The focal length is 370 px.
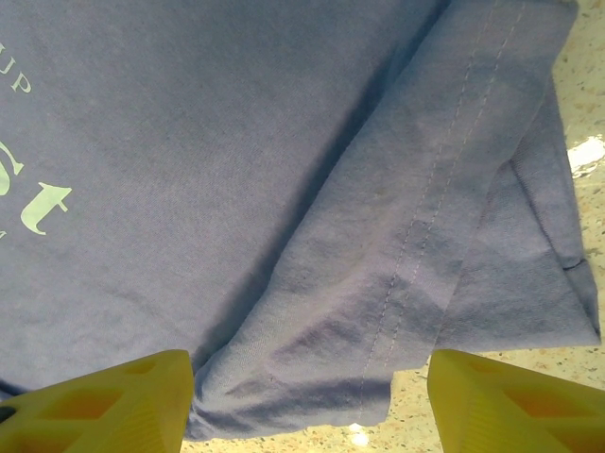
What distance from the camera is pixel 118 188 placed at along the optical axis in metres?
0.157

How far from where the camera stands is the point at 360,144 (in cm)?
11.1

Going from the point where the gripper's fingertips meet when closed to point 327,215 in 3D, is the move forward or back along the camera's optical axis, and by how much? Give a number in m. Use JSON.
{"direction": "forward", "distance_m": 0.031}

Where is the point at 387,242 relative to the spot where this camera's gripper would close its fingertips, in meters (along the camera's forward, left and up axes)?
(0.043, -0.029, 0.030)

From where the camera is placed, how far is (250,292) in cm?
16.6

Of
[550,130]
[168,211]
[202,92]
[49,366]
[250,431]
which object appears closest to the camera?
[550,130]

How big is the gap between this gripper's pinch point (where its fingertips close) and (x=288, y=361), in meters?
0.081

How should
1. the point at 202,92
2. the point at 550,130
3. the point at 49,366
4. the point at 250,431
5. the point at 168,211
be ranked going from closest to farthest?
the point at 550,130, the point at 202,92, the point at 168,211, the point at 250,431, the point at 49,366

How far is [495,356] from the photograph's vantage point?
0.151 meters

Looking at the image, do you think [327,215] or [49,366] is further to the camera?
[49,366]

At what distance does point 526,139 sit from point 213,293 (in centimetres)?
13.8

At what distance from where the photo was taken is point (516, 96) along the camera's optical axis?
98mm

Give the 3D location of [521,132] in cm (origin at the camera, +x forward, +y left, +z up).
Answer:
(10.5, -6.2, 2.8)

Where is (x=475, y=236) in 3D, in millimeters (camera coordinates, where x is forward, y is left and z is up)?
(129, -60, -2)

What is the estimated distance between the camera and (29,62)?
0.454 ft

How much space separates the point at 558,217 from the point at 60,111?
0.609 ft

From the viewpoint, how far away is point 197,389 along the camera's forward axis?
174mm

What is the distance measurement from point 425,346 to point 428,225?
57 millimetres

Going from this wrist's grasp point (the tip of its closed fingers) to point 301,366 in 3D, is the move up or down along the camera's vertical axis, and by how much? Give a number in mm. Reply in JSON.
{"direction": "down", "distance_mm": 29}

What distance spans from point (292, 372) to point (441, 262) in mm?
88

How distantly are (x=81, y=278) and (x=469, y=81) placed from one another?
0.647ft

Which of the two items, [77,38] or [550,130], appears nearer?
[550,130]

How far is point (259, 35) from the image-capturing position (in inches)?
4.47

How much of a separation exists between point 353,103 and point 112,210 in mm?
115

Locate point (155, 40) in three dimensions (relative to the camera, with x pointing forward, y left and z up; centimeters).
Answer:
(12.2, 4.9, 6.4)

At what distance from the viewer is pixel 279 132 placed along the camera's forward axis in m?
0.127

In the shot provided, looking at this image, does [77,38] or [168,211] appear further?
[168,211]
